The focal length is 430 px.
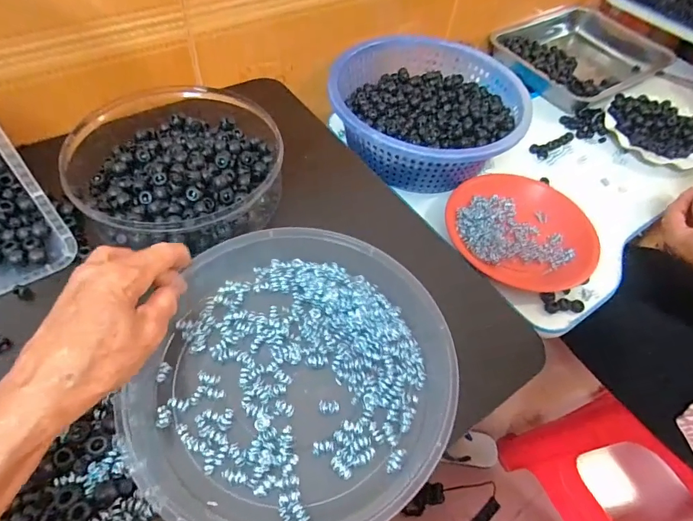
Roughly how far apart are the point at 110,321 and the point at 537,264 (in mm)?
489

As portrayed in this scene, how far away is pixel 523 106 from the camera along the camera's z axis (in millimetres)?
591

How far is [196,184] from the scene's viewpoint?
38.5 centimetres

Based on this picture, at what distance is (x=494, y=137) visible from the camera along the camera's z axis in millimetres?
565

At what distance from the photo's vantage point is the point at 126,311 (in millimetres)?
260

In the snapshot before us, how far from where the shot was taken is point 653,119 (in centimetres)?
73.3

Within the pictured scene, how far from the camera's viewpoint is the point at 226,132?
46.9cm

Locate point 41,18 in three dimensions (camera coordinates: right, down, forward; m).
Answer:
(-0.289, -0.229, 0.404)

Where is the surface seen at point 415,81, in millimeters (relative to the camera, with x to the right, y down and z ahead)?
(106, -274, 654)

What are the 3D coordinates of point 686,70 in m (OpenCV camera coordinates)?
(0.680, -0.381, 0.852)

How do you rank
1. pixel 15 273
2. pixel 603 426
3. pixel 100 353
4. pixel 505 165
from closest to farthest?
pixel 100 353 → pixel 15 273 → pixel 505 165 → pixel 603 426

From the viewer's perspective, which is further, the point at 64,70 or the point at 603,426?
the point at 603,426

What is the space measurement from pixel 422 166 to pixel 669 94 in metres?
0.587

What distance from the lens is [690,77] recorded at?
85.6cm

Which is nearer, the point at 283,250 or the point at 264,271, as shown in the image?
the point at 264,271

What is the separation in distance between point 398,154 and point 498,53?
45.5cm

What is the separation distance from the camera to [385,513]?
0.845 feet

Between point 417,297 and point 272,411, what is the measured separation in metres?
0.145

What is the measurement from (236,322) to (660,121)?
78.9 cm

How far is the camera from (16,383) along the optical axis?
0.747 feet

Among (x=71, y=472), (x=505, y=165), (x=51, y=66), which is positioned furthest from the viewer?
(x=505, y=165)

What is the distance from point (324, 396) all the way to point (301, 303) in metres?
0.081

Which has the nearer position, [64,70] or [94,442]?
[94,442]
